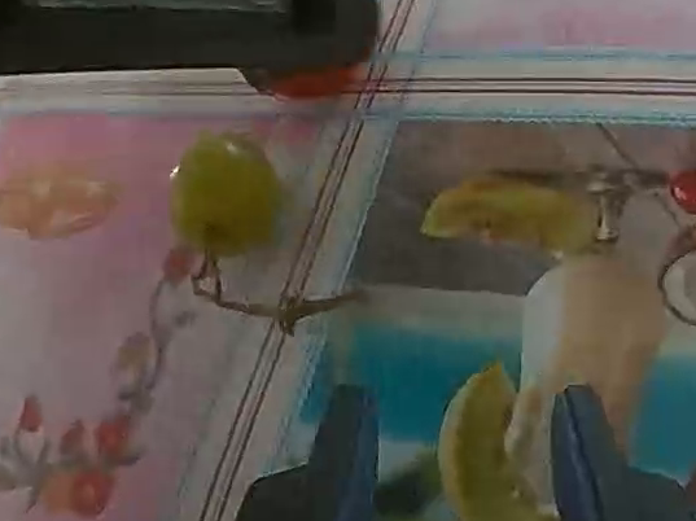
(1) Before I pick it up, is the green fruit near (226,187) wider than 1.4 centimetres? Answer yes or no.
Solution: yes
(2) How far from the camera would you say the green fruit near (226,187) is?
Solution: around 16 centimetres
